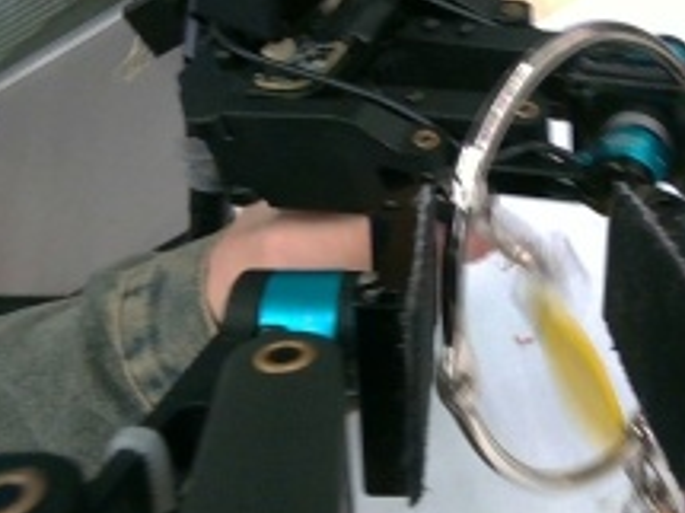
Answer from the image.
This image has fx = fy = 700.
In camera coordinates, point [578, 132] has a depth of 15.2 centimeters.
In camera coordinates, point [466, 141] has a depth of 14.9 centimeters.
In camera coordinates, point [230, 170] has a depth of 17.8 centimeters.
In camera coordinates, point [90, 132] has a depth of 225.5 centimeters.
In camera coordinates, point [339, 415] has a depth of 6.2 centimeters.
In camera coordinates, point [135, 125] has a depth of 214.8 centimeters.
